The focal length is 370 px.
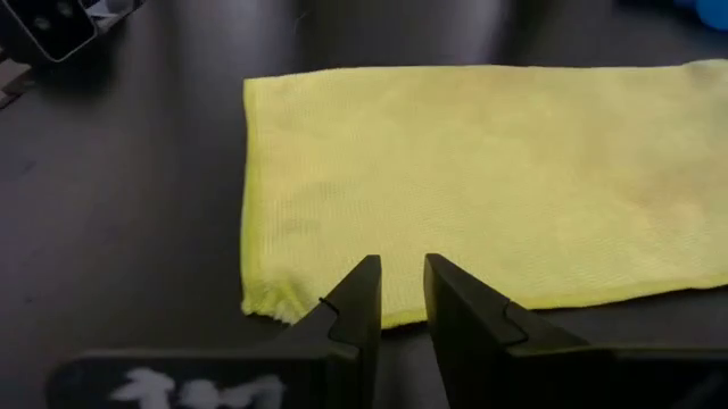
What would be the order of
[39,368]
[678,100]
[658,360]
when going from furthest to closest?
1. [678,100]
2. [39,368]
3. [658,360]

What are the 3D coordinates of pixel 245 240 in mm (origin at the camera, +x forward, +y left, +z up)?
(160, 52, -15)

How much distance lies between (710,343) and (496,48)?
0.21 meters

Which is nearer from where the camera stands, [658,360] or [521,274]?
[658,360]

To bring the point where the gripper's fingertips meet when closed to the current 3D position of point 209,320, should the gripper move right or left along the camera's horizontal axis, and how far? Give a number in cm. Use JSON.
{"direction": "left", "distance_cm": 7.1}

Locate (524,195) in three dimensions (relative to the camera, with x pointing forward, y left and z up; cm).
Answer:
(18.1, -7.8, 0.5)

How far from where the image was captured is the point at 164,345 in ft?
0.45

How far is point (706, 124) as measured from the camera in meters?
0.22

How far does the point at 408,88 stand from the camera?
22.4 cm

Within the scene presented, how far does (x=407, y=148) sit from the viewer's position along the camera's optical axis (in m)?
0.20

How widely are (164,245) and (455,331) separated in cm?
13.6

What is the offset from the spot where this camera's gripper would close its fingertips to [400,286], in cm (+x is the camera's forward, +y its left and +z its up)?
(4.1, -0.4, -1.4)

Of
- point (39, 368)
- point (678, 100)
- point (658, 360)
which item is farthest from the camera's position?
point (678, 100)

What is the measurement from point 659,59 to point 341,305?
1.046ft

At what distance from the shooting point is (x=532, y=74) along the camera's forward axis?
0.789 ft

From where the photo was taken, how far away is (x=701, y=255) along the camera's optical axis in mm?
166

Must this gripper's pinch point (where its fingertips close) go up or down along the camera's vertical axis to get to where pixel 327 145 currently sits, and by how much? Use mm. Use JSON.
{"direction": "up", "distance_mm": 50}

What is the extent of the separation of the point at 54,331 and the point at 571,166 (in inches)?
9.51

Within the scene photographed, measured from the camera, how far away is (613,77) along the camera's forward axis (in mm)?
244

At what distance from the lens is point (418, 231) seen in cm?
16.7

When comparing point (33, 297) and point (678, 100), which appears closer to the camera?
point (33, 297)

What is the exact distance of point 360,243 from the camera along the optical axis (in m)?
0.16

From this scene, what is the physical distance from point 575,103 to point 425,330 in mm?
173

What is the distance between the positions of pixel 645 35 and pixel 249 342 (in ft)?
1.16

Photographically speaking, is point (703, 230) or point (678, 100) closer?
point (703, 230)

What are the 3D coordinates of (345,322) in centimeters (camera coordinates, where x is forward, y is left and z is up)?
(6.6, 0.4, -2.1)

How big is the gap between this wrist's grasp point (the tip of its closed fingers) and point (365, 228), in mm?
60
